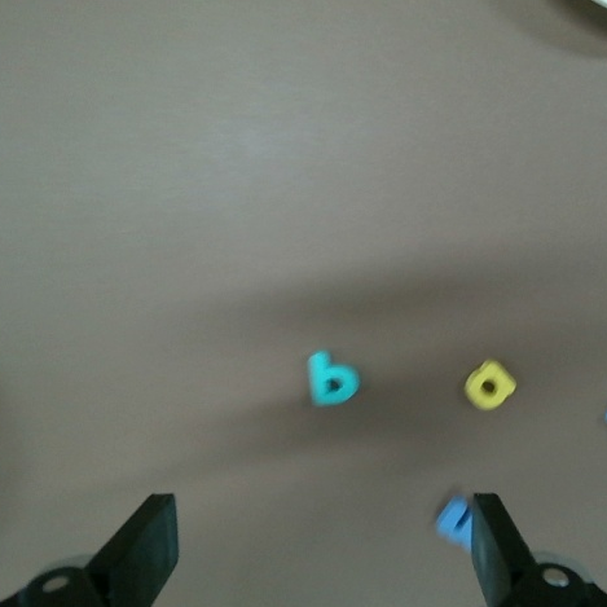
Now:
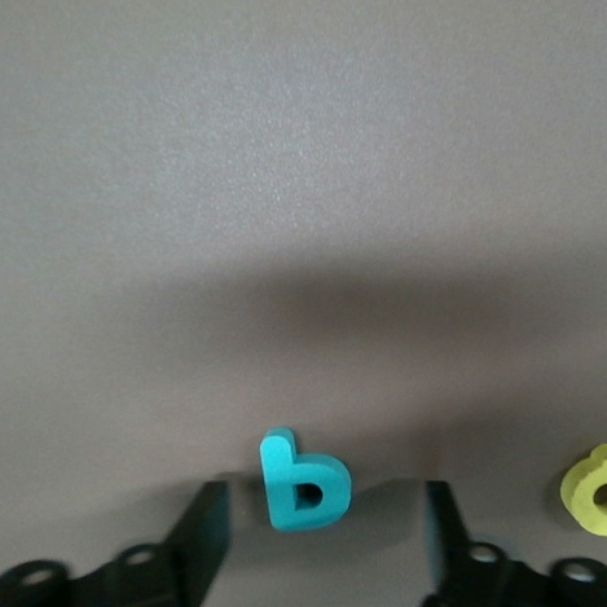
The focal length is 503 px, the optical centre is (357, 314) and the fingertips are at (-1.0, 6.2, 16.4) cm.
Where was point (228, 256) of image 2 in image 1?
[288, 276]
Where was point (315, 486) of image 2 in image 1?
[339, 380]
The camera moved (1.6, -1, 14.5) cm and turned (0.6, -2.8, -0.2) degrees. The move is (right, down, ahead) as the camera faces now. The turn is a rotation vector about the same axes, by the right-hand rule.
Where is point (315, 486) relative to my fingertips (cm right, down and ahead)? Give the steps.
In image 1: (339, 380)
Lens distortion: small
Without the rotation = (339, 380) rotated by (-0.6, 2.8, 0.2) degrees = (363, 385)
Parallax in y = 385 - 486 = -101 px
Pixels from centre = 385 - 314 = 71 px
Depth = (focal length * move down - pixels from centre * move ahead) / parallax = (503 * (-1) - 71 * 14.5) / (-101) = (-503 - 1029.5) / (-101) = -1532.5 / (-101) = 15.2 cm
Right of the camera = (x - centre x) * depth / focal length = (315 - 357) * 15.2 / 503 = -1.3 cm
Down from the camera = (y - centre y) * depth / focal length = (486 - 314) * 15.2 / 503 = 5.2 cm
From the fingertips = (right, down, depth) - fingertips = (-1.3, 5.2, 15.2) - (-1.0, 6.2, 16.4) = (-0.3, -1.0, -1.2) cm
Between the fingers? maybe
